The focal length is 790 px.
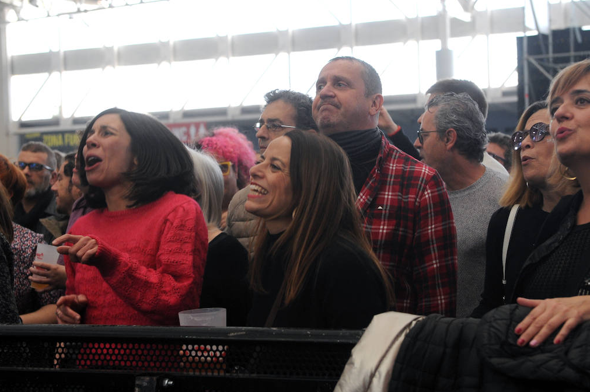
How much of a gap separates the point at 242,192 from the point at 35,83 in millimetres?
20666

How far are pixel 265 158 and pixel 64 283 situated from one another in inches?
30.8

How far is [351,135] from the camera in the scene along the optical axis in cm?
289

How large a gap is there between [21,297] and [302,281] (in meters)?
1.58

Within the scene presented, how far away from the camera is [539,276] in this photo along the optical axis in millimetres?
1935

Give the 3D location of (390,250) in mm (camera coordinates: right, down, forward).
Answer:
(320, 183, 2660)

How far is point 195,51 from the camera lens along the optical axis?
64.2 feet

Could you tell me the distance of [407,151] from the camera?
336 cm

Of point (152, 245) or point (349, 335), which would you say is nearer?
point (349, 335)

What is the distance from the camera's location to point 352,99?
2.95 metres

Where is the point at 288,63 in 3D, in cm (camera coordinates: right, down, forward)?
(-15, -315, 1871)

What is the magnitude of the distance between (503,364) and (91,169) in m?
1.54

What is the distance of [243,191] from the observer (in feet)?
10.2

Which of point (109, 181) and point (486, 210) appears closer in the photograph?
point (109, 181)

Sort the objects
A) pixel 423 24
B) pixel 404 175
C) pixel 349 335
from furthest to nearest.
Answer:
pixel 423 24 > pixel 404 175 > pixel 349 335

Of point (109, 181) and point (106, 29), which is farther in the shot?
point (106, 29)

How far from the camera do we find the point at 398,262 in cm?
266

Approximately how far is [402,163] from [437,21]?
1460 centimetres

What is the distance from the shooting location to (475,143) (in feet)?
10.5

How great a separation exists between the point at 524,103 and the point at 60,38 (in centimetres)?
1574

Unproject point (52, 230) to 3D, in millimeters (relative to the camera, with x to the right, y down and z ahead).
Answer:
(-1279, 180, 4171)

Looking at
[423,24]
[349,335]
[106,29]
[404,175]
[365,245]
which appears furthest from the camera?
[106,29]

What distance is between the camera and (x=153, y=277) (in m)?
2.16
